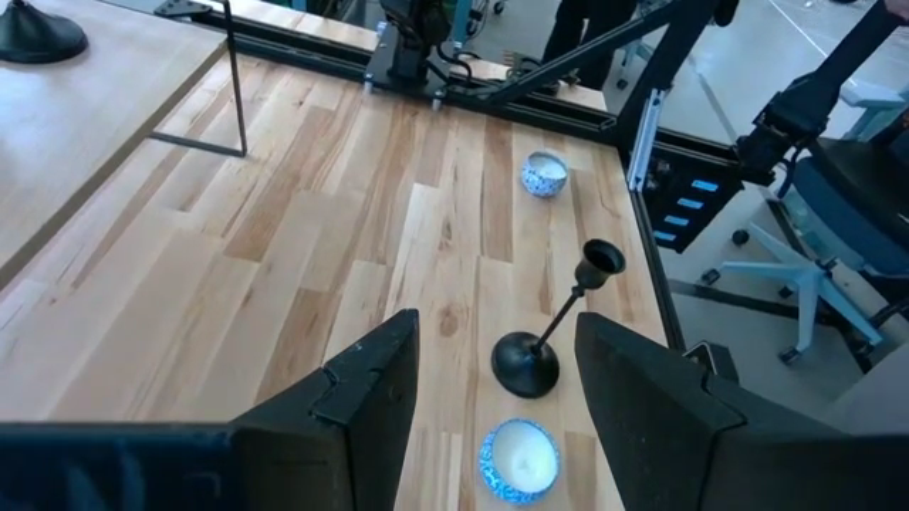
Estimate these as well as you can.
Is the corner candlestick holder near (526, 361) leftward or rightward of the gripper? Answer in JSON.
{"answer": "right"}

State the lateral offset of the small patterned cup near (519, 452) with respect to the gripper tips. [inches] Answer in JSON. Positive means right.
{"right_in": 1.5}

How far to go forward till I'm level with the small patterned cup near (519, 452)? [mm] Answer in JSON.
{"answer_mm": 203}

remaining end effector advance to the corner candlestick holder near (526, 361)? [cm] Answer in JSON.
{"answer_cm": 28.2}

